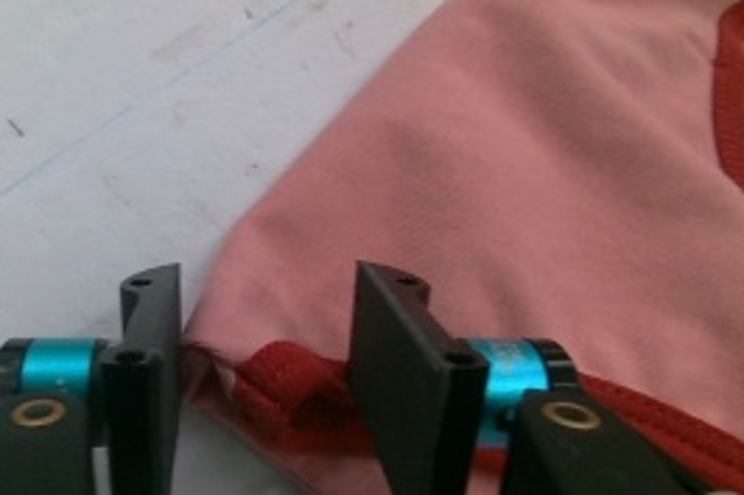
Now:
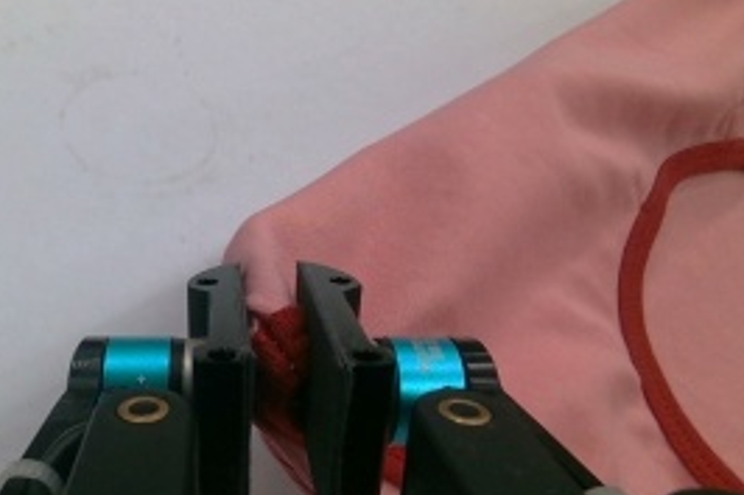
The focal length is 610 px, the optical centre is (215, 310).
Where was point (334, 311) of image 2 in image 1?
on the gripper
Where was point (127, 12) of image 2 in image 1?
out of view
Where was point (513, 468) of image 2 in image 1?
on the gripper
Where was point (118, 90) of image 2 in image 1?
out of view
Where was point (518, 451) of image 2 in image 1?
on the gripper
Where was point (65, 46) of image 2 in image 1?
out of view
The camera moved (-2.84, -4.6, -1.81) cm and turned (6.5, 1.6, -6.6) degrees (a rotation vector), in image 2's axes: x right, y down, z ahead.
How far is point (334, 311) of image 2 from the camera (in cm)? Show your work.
Match in image 1: it moves with the camera, so can't triangulate
Depth by eye: about 9.3 cm
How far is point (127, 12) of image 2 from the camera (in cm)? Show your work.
Match in image 1: out of view, so can't triangulate
Depth by eye: about 22.4 cm
